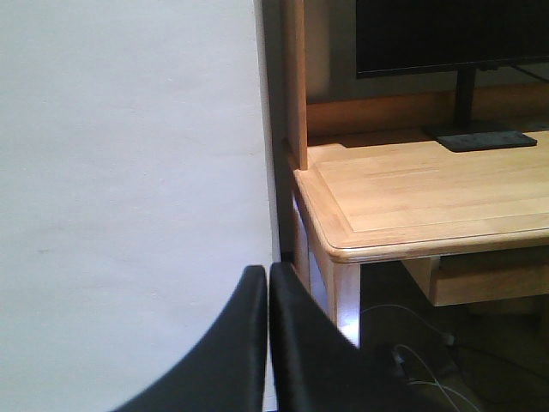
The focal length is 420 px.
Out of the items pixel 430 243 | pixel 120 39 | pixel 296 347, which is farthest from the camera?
pixel 120 39

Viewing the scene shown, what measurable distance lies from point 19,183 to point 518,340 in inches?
56.78

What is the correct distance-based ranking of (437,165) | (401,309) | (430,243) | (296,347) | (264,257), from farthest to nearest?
(401,309) > (264,257) > (437,165) > (430,243) > (296,347)

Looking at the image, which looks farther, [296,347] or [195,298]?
[195,298]

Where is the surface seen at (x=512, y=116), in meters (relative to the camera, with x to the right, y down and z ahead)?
(0.595, -0.172, 1.038)

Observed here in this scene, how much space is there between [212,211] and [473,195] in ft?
1.490

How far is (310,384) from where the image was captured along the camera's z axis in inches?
2.55

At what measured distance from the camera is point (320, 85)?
1.032 metres

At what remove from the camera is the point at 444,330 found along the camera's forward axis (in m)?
1.410

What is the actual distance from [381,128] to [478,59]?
0.245m

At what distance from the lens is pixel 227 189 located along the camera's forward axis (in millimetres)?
808

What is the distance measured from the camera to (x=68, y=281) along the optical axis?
852mm

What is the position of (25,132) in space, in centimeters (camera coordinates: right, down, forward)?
(-41.1, -9.4, 73.5)

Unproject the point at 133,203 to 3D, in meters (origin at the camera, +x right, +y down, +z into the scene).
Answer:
(-0.249, 0.031, 0.802)

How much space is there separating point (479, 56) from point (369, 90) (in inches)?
9.99

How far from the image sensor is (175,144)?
76.6cm

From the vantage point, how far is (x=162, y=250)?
0.845 metres

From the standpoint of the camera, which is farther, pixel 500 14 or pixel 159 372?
pixel 159 372

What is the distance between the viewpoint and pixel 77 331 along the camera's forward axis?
0.900 meters

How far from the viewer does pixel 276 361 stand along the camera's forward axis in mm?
103

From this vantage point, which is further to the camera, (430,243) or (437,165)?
(437,165)

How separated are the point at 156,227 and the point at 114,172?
13.3cm

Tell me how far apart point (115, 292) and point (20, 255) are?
0.191 metres
